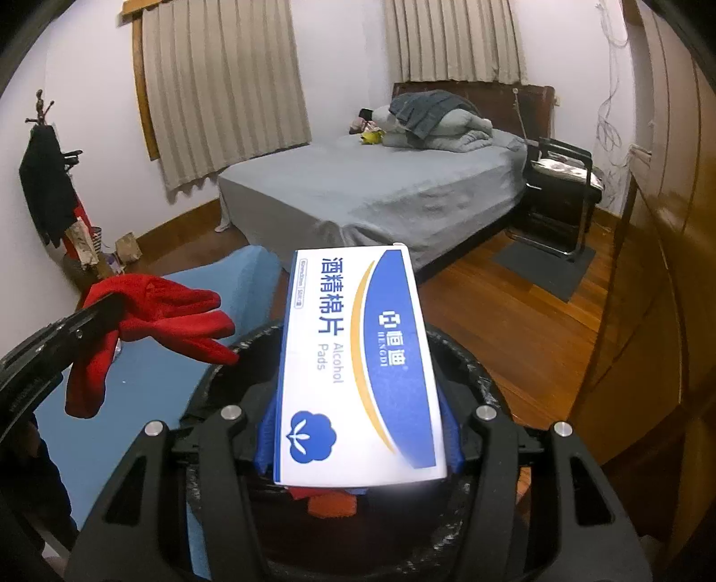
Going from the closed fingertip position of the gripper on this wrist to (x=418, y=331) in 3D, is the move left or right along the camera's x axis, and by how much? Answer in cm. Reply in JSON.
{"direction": "right", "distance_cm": 2.0}

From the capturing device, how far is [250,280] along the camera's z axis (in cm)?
49.2

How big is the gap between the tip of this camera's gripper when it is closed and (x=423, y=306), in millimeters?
955

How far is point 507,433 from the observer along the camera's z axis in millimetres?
61

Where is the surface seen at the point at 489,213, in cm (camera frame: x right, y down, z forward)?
(65.7, -41.0, 123.9)

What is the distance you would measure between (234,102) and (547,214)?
269.1cm

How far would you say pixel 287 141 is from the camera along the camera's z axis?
234.3cm

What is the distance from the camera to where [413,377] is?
0.278 feet

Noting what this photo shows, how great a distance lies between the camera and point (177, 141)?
1.673m

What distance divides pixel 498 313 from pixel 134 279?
1.079 meters

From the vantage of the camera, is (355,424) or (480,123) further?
(480,123)

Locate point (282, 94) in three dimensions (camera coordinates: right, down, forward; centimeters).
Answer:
(-73.8, -190.3, 202.6)

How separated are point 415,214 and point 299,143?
2110mm

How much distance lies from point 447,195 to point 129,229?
8.414 feet

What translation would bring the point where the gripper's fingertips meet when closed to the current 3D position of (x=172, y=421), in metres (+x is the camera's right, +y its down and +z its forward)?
(-0.227, 0.117, 0.118)

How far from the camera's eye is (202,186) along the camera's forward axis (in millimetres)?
2078

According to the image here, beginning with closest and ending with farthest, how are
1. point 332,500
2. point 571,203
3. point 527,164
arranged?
point 332,500 < point 527,164 < point 571,203

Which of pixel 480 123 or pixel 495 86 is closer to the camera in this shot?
pixel 480 123

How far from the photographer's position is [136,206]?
1.735 meters

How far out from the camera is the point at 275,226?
3.825 ft

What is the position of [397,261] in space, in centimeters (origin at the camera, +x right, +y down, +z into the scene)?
(1.6, -1.4, 11.7)

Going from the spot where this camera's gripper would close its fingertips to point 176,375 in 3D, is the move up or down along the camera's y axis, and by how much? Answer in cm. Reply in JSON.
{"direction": "down", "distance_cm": 7.5}

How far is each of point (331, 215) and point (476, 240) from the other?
0.926 m

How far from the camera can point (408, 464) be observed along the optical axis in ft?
0.220

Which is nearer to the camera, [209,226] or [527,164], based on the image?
[527,164]

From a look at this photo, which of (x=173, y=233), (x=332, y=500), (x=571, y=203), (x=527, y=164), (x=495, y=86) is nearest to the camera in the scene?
(x=332, y=500)

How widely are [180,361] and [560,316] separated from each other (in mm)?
1215
